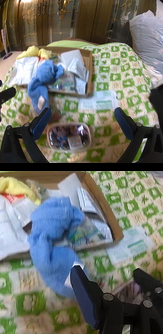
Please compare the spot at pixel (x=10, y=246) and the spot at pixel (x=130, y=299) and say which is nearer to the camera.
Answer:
The spot at pixel (x=10, y=246)
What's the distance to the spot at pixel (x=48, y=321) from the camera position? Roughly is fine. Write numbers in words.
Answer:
Seventeen centimetres
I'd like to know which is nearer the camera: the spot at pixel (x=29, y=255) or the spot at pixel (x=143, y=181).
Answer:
The spot at pixel (x=29, y=255)
